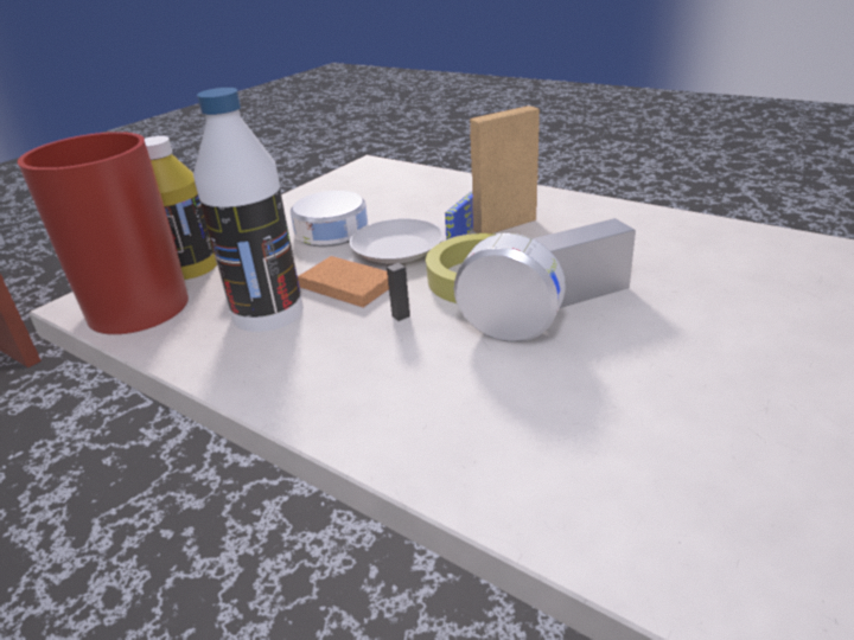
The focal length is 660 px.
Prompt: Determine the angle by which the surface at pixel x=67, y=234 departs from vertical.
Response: 1°

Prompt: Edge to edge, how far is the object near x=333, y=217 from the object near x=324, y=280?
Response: 45 mm

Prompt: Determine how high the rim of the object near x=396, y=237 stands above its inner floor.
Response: 13 mm

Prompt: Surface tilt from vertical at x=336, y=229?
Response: 0°

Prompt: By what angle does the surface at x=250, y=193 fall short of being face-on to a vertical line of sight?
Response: 90°

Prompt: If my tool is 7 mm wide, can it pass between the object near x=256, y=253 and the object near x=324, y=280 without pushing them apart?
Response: Yes

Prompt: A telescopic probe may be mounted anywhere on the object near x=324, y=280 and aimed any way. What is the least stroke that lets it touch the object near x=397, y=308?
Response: 32 mm

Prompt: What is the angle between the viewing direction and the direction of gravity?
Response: 58°

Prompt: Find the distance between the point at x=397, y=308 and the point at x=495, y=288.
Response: 98 mm

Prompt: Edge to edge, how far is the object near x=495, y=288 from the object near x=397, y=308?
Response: 48 mm

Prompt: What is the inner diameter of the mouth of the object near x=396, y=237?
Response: 95 mm

